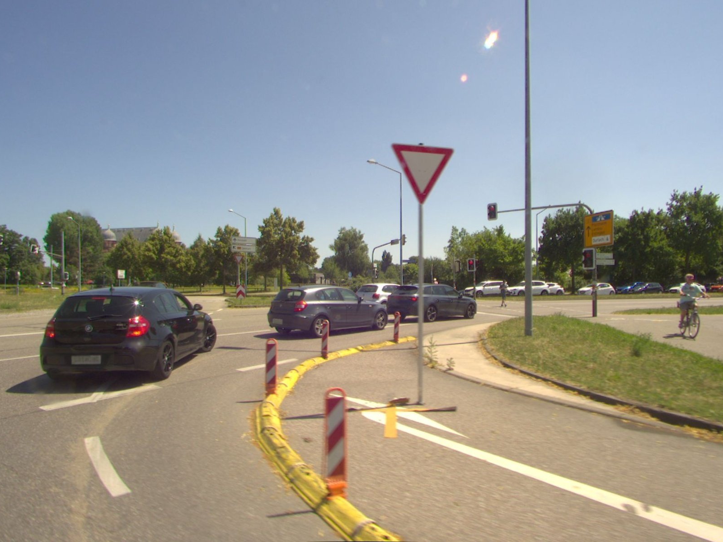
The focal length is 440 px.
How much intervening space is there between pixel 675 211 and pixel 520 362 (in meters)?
65.8

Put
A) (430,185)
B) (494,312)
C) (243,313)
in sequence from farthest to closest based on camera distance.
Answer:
(494,312) > (243,313) > (430,185)

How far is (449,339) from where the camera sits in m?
11.7

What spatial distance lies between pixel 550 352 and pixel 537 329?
16.0ft

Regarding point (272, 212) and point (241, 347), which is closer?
point (241, 347)

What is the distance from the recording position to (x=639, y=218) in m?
56.9

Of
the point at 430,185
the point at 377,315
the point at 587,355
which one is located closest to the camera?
the point at 430,185

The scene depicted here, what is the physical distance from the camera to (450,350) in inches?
389

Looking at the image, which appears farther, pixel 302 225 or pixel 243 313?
pixel 302 225

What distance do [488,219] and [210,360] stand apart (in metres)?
22.3

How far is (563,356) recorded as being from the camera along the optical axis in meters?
8.48

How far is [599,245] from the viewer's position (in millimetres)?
20445

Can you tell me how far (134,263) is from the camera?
7503cm

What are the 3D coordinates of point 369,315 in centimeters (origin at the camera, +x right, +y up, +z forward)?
(25, -133, 1379)

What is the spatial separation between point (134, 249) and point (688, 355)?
2965 inches

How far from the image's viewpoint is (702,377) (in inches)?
267

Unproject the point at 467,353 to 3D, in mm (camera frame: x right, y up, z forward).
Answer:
(2261, -1706, 9441)

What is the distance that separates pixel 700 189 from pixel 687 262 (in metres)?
9.65

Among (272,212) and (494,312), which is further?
(272,212)

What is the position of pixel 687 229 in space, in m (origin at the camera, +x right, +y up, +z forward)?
(42.25, 5.17, 57.74)

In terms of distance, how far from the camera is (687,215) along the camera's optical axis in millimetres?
57907

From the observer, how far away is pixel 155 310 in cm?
687

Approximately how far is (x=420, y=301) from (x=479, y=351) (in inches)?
265
